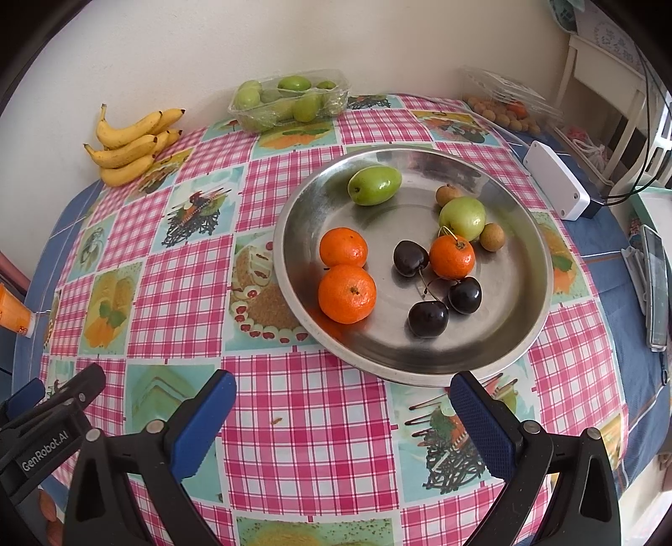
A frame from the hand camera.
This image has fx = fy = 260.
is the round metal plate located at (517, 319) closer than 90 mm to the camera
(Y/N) N
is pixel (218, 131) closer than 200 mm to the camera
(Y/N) N
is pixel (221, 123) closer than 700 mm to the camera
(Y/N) Y
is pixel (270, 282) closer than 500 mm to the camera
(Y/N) Y
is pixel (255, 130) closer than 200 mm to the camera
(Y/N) N
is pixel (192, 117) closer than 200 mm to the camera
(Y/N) N
